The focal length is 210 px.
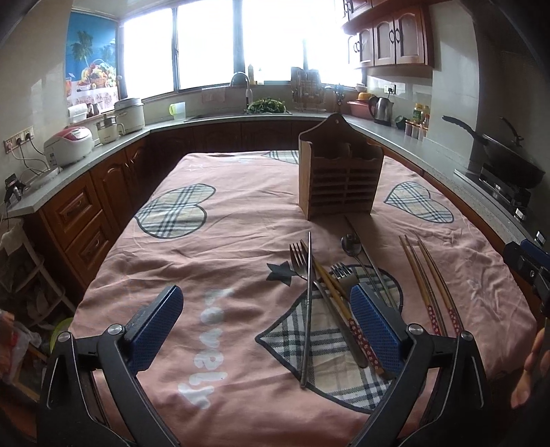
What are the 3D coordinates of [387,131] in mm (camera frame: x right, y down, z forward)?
(761, -584, 1061)

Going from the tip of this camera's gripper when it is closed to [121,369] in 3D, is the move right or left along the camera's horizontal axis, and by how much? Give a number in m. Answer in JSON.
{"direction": "left", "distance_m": 0.045}

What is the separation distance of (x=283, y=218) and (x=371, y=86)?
2170 mm

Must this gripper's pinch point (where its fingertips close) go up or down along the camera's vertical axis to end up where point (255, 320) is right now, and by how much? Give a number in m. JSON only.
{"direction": "down", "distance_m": 0.072}

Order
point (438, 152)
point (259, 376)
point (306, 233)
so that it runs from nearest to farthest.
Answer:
point (259, 376)
point (306, 233)
point (438, 152)

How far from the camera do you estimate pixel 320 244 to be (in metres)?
0.321

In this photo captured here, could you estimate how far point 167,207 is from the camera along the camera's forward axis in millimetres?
427

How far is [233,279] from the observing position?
267 millimetres

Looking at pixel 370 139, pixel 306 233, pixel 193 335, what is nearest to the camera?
pixel 193 335

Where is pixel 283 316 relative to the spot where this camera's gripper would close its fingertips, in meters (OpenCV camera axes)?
(0.021, 0.068, 0.094)

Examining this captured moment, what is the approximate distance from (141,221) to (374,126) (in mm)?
1402

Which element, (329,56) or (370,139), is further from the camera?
(329,56)

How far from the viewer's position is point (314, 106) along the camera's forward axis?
1614 mm

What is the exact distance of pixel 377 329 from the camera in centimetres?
7.5

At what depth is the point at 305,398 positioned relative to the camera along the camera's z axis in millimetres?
143

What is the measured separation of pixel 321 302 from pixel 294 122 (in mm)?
1393

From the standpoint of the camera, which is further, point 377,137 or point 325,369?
point 377,137

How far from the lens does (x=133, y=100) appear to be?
1.257 metres

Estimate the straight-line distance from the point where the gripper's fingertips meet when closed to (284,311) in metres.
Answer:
0.121

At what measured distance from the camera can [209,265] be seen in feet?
0.926

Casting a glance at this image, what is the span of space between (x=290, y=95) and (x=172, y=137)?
1.109m

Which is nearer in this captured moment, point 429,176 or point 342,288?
point 342,288

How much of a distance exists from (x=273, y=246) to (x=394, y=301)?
0.633ft

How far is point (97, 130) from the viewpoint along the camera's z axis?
3.556ft

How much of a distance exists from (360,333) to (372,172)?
277 mm

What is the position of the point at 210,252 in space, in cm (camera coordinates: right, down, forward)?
(-8.1, 4.0, 30.6)

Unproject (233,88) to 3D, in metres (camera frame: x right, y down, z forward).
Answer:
(-0.288, -1.254, 1.640)
